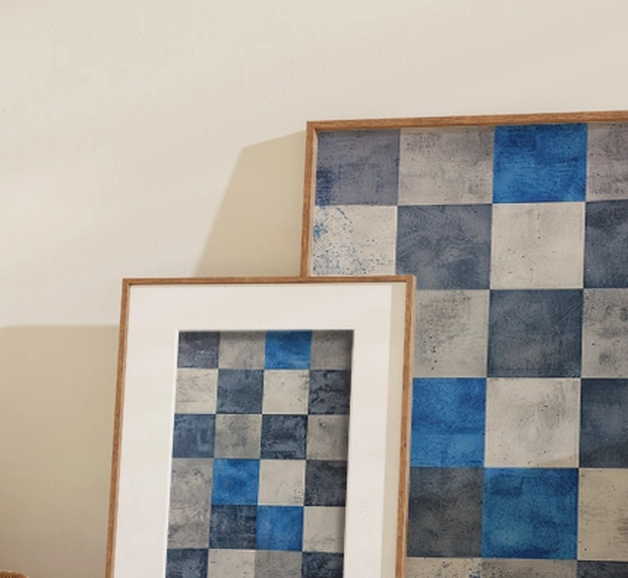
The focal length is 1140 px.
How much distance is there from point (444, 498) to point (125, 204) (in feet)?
1.90

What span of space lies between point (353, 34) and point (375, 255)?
0.30 metres

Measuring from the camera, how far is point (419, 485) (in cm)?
135

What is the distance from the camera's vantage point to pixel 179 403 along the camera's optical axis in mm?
1401

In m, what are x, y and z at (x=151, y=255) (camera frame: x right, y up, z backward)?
(-0.21, 0.04, -1.52)

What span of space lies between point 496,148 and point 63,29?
0.62 meters

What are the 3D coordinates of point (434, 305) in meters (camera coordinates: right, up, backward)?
(0.15, -0.02, -1.38)

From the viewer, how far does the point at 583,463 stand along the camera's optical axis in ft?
4.28

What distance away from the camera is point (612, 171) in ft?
4.44

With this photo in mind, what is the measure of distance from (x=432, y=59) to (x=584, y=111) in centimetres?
21

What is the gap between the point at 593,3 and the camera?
55.8 inches

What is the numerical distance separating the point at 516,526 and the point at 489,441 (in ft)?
0.34

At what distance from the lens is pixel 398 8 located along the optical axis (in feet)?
4.85

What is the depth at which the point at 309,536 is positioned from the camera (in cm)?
133

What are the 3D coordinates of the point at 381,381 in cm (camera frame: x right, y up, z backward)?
(8, -11, -133)

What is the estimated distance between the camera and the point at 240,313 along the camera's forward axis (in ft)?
4.57

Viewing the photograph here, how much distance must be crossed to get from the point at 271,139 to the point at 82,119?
266 millimetres

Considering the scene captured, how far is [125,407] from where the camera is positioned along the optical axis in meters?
1.40

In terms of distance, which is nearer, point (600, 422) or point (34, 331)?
point (600, 422)
